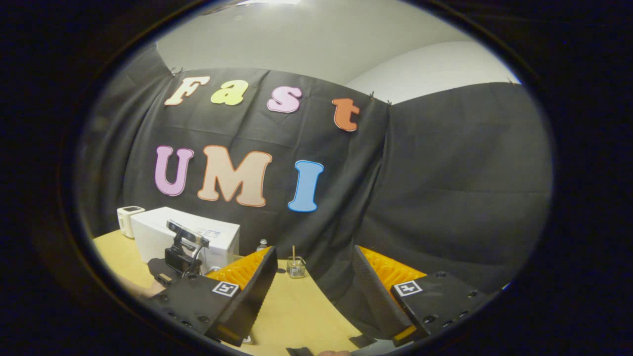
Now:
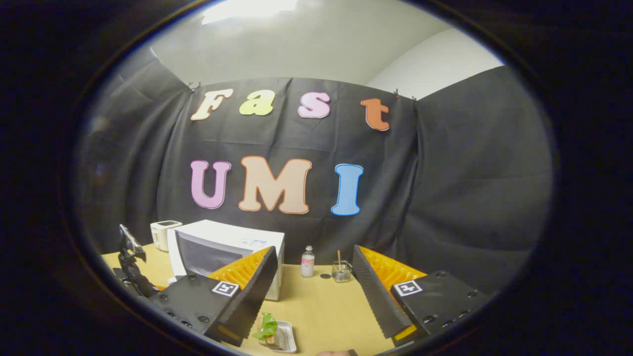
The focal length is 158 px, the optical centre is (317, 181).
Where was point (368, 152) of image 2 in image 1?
[331, 151]
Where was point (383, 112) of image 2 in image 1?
[352, 113]
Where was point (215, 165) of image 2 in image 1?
[179, 152]
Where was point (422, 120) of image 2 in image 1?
[392, 125]
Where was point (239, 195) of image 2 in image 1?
[198, 184]
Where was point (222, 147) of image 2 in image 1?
[187, 134]
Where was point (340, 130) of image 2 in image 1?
[306, 126]
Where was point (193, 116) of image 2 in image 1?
[166, 101]
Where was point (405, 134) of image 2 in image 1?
[372, 137]
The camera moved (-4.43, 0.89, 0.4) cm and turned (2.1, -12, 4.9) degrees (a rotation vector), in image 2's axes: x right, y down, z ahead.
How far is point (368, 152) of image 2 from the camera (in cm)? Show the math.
Match in image 1: (331, 151)
Lens distortion: small
Corrected for the turn = (331, 151) rotated by (-2.1, 12, -4.9) degrees = (363, 153)
Shift in x = 363 − 368 = -5 px, too small to triangulate
Depth by eye ≈ 85.0 cm
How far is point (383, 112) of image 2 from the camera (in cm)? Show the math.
Match in image 1: (352, 113)
Lens distortion: too large to triangulate
Depth by eye ≈ 88.7 cm
